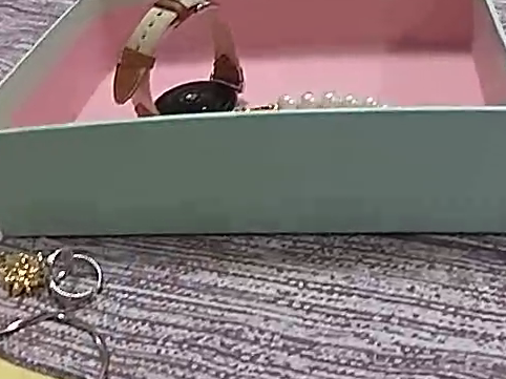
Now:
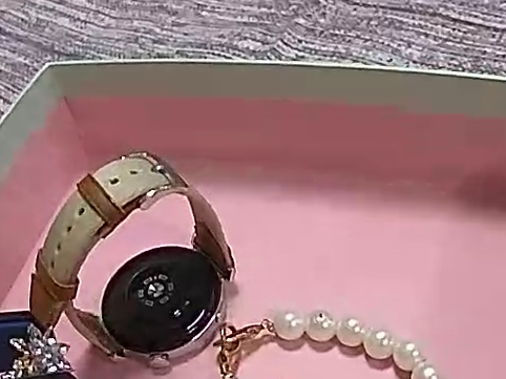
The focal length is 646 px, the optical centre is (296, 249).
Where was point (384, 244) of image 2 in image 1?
[340, 71]
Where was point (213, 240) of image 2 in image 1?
[230, 64]
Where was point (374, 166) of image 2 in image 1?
[326, 33]
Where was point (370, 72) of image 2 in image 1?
out of view
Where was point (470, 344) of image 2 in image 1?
[409, 105]
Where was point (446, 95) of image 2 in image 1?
out of view
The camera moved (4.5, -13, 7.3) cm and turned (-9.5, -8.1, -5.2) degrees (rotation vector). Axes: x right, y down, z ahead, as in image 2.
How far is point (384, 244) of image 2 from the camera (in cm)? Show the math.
Same point in image 1: (340, 71)
Lens distortion: too large to triangulate
Estimated depth ≈ 20.8 cm
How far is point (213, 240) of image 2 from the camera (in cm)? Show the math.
Same point in image 1: (230, 64)
Lens distortion: too large to triangulate
Estimated depth ≈ 19.7 cm
